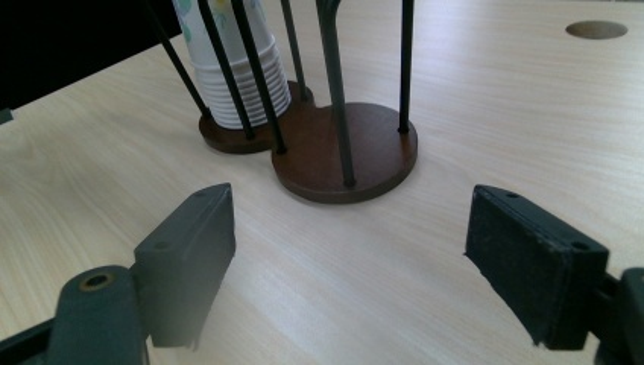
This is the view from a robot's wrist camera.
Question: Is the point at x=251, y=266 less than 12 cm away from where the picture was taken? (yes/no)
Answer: No.

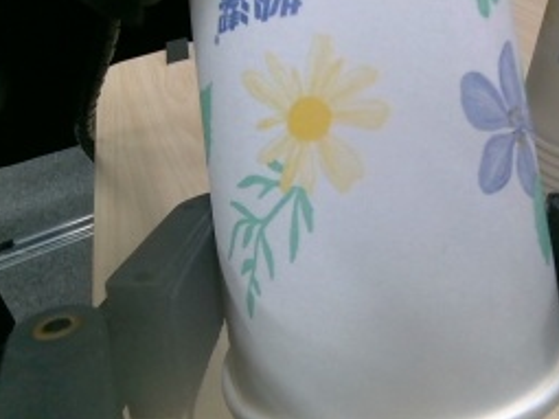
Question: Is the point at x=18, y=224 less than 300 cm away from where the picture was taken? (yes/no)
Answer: Yes.

